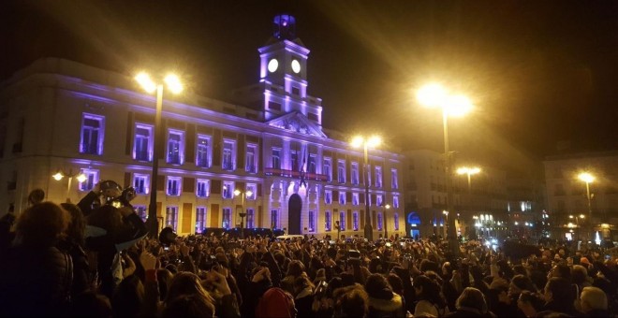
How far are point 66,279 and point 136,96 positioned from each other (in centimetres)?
3646

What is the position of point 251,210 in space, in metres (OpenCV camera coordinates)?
(-6.30, 5.69, 45.53)

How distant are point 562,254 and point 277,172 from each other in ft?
121

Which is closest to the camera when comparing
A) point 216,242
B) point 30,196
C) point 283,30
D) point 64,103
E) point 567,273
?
point 30,196

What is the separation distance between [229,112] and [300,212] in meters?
15.0

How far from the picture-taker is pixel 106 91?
115 ft

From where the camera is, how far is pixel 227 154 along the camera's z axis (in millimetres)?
44875

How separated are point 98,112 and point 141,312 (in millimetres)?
35388

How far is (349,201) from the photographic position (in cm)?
6016

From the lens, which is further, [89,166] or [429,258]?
[89,166]

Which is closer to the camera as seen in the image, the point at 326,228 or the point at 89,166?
the point at 89,166

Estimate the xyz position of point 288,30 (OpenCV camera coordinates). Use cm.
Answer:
(-272, -1738, 5619)

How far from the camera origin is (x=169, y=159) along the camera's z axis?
39.6 meters

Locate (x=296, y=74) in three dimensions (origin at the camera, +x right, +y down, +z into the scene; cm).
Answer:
(-164, -1098, 5394)

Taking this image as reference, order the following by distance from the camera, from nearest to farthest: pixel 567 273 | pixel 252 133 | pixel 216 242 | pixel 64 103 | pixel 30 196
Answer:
1. pixel 30 196
2. pixel 567 273
3. pixel 216 242
4. pixel 64 103
5. pixel 252 133

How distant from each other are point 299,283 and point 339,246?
350 inches

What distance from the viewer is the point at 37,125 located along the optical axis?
106 ft

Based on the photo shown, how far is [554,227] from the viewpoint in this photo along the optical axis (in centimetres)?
5662

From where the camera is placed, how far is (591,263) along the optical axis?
1104cm

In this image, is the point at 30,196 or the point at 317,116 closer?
the point at 30,196

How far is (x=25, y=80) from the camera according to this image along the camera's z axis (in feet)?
110

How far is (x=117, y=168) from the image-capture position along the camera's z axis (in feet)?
117

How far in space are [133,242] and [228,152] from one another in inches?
1605
